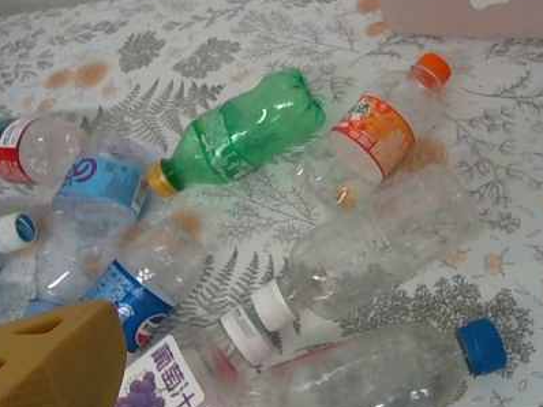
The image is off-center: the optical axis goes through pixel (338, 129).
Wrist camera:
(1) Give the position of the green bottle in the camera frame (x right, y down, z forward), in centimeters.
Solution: -8.1, 0.6, 43.6
